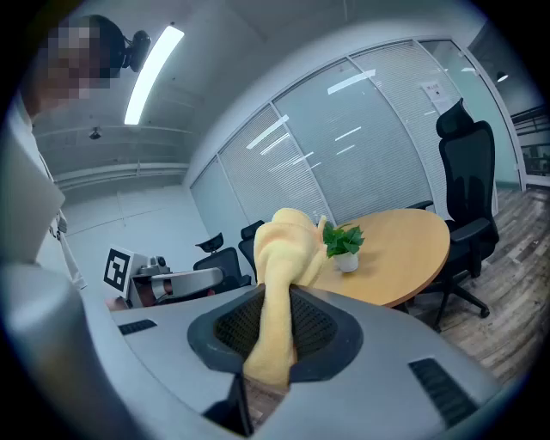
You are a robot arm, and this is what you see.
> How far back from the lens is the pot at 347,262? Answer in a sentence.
The camera is separated from the pot at 347,262 by 17.7 in.
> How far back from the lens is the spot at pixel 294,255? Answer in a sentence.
The camera is separated from the spot at pixel 294,255 by 4.1 in.
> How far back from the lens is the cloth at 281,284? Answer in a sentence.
The camera is separated from the cloth at 281,284 by 3.8 in.
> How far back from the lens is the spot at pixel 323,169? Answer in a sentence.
The camera is separated from the spot at pixel 323,169 by 50.3 in.
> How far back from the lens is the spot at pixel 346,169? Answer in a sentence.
The camera is separated from the spot at pixel 346,169 by 46.3 in.
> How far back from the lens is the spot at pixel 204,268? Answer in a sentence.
The camera is separated from the spot at pixel 204,268 by 50.0 in.
